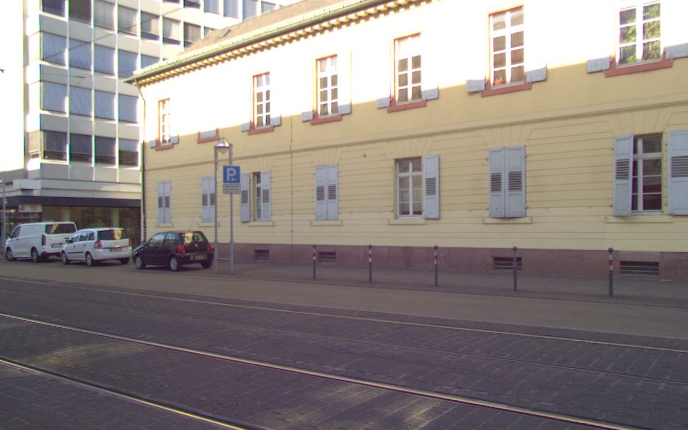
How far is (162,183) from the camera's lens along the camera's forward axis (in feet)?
90.7

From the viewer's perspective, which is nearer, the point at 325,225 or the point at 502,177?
the point at 502,177

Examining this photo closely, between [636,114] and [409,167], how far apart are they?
722 cm

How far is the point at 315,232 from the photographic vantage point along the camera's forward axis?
2130cm

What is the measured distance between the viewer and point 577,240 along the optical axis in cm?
1543

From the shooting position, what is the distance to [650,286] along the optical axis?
1310cm

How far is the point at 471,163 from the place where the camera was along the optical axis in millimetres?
17384

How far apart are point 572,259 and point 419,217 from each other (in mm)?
5118

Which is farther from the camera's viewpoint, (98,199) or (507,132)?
(98,199)

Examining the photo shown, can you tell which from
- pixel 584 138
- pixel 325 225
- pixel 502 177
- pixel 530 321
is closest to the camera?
pixel 530 321

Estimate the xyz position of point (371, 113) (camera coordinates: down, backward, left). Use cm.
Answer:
(-345, -1973, -96)

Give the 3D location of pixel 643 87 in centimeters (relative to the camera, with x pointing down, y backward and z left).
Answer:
(-314, -1446, -763)

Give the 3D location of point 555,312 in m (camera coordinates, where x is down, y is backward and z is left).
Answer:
(1.66, -9.84, -3.69)

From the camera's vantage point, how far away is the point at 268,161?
22.9 m

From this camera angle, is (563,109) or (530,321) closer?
(530,321)

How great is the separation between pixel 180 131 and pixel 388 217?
41.3ft

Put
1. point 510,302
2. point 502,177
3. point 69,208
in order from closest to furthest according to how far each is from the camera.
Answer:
1. point 510,302
2. point 502,177
3. point 69,208

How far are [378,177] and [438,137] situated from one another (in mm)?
2603

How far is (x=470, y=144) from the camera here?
57.1 ft

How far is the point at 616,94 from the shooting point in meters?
14.8

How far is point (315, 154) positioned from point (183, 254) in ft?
19.8

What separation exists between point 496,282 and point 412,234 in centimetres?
446

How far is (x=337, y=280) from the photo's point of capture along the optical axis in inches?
647
